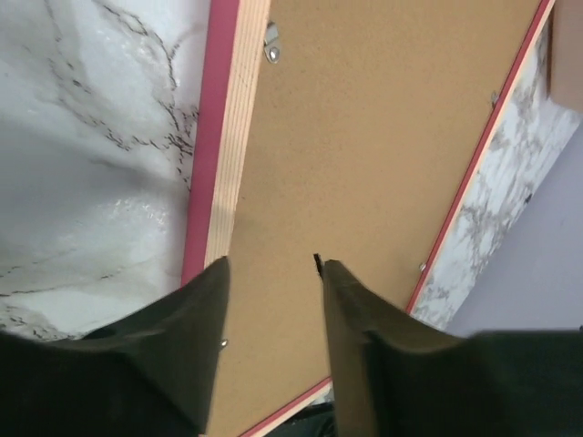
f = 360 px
distance camera the surface at <120, 321>
Answer: roughly 82 mm
distance camera the surface at <164, 424>
Answer: roughly 74 mm
distance camera the surface at <229, 65>
Answer: roughly 141 mm
distance camera the surface at <452, 159>
Answer: roughly 348 mm
